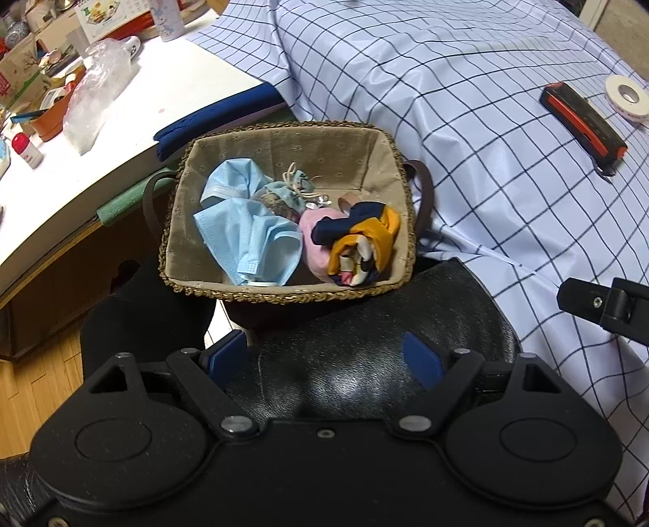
the spot at pixel (94, 273) depth estimate: 560 mm
the spot at pixel (313, 245) depth (from camera): 280 mm
distance from camera to the spot at pixel (523, 258): 229 mm
closest between the spot at pixel (210, 122) and the spot at pixel (558, 154): The spot at pixel (558, 154)
